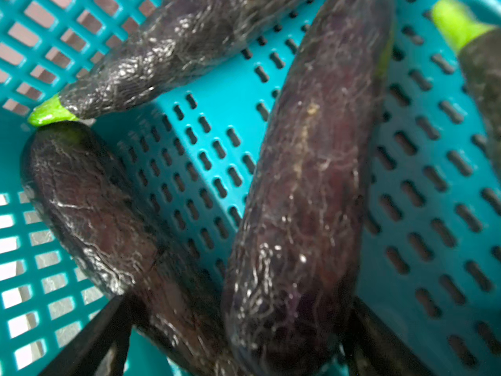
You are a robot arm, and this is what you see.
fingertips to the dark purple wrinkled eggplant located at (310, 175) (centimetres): 5.7
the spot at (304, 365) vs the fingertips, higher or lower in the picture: lower
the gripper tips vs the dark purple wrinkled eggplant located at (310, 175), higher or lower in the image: lower
